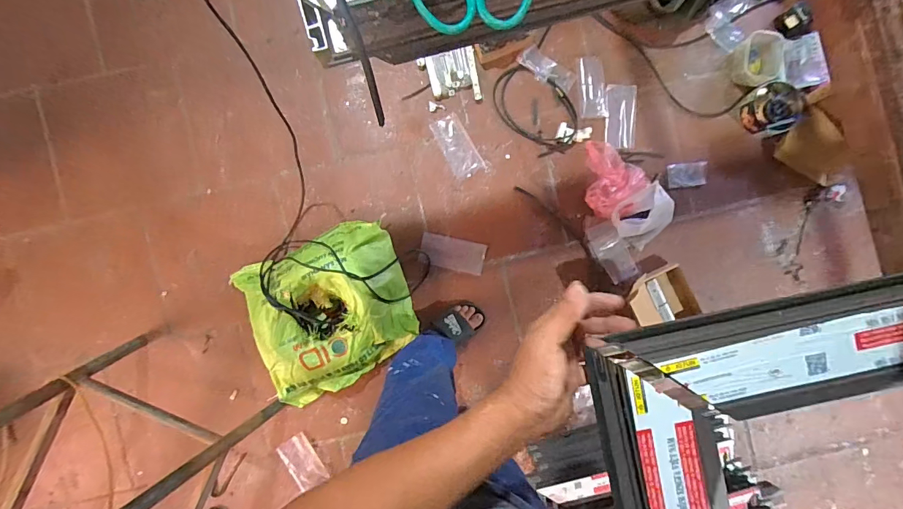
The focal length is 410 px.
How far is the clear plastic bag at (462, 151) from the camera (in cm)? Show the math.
Edge pixels: (436, 119), (473, 175)
Physical size ~ 20.1 cm
Apparent size = sqrt((473 - 436)**2 + (175 - 119)**2) = 67 px
Depth = focal length * physical size / apparent size = 410 * 20.1 / 67 = 123.0 cm
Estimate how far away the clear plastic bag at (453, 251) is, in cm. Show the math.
Edge pixels: (420, 246), (484, 261)
Physical size ~ 19.5 cm
Apparent size = sqrt((484 - 420)**2 + (261 - 246)**2) = 66 px
Depth = focal length * physical size / apparent size = 410 * 19.5 / 66 = 121.1 cm
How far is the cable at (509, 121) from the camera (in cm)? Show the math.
Edge pixels: (499, 75), (574, 145)
Physical size ~ 30.8 cm
Apparent size = sqrt((574 - 499)**2 + (145 - 75)**2) = 103 px
Depth = focal length * physical size / apparent size = 410 * 30.8 / 103 = 122.6 cm
